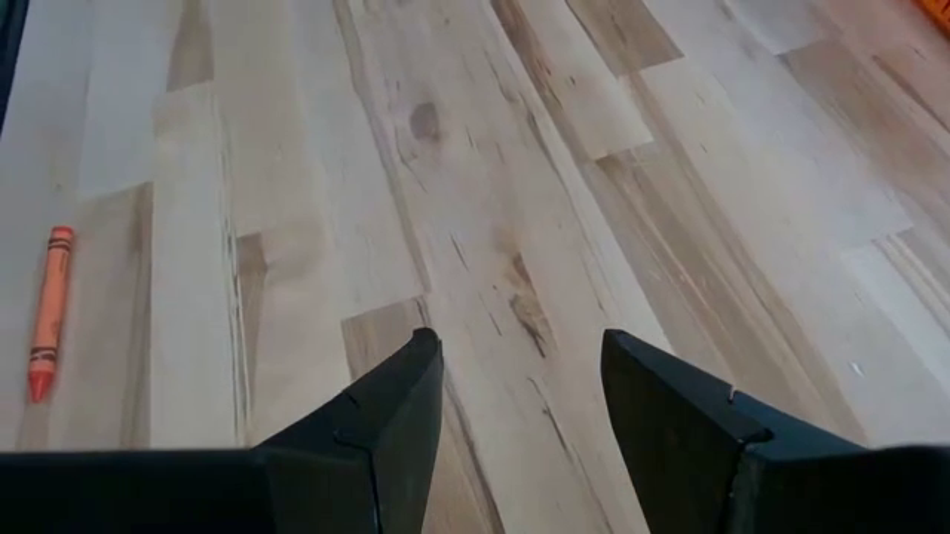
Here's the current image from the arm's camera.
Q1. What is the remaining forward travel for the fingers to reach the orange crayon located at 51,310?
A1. roughly 110 millimetres

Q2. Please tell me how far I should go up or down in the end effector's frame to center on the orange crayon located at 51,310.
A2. 44 millimetres down

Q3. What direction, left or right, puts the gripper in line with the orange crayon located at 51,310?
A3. left

